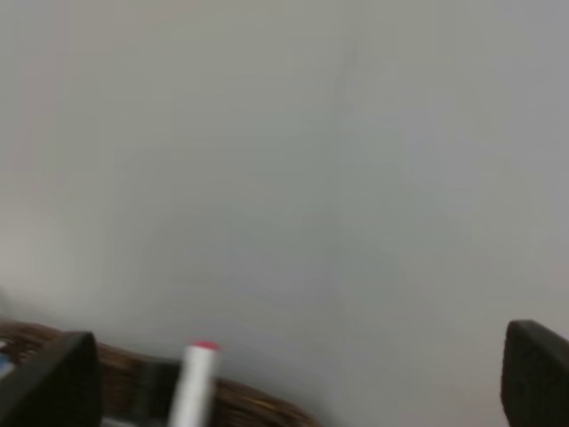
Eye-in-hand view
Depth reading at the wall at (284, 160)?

0.357 meters

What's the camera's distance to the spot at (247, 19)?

0.331 meters

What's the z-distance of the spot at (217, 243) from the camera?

0.396 meters

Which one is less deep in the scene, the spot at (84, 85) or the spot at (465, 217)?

The spot at (465, 217)

